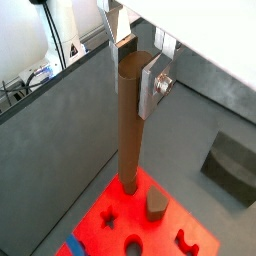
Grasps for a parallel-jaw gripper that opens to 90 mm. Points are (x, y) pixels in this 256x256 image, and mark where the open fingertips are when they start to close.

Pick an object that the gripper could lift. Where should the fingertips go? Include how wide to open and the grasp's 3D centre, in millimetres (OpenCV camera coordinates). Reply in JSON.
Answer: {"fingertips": [[140, 201], [170, 216]], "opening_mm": 64, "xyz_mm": [61, 122, 316]}

